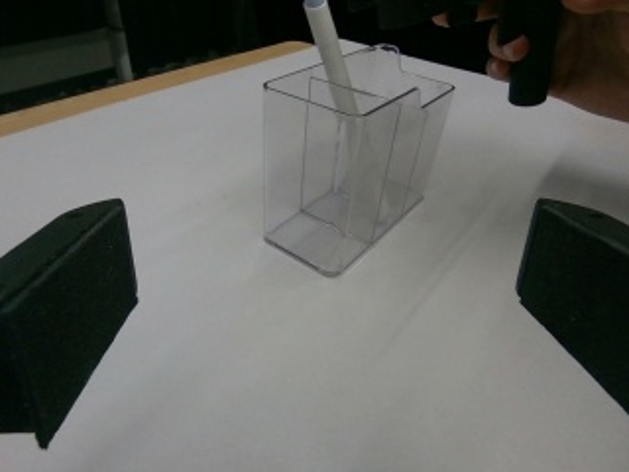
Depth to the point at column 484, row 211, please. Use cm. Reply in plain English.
The estimated depth of the point at column 484, row 211 from the camera is 33.2 cm.
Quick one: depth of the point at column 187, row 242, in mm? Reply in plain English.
The distance from the camera to the point at column 187, row 242 is 280 mm.
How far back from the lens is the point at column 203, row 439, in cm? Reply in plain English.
Relative to the camera, the point at column 203, row 439 sits at a depth of 17.6 cm.
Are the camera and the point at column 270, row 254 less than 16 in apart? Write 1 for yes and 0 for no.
1
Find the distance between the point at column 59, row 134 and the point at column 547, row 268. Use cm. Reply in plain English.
From the point at column 59, row 134 to the point at column 547, row 268 it is 43.0 cm.
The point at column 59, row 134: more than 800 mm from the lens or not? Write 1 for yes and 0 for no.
0
